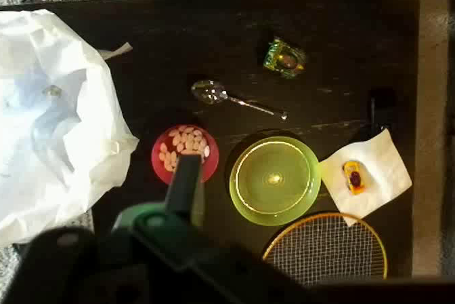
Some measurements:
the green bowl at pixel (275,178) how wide 0.182m.
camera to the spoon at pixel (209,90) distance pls 0.912m.
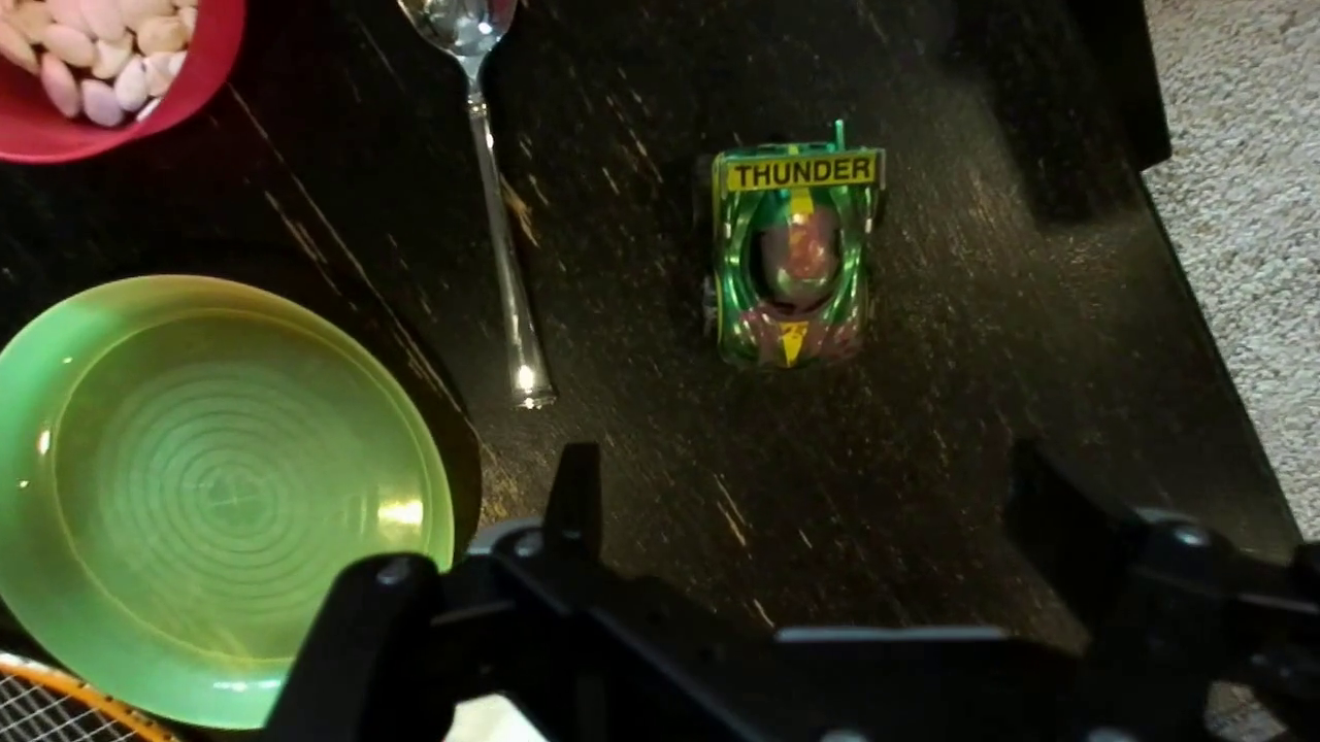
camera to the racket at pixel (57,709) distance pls 0.322m.
